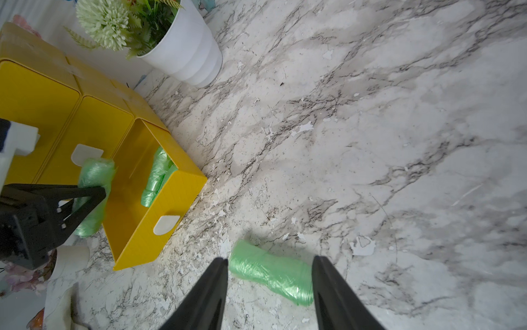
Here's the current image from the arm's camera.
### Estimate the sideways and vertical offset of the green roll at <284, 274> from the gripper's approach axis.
right by 2.1 centimeters, down by 10.4 centimeters

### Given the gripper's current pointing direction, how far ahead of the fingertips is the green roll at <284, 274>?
6.9 centimeters

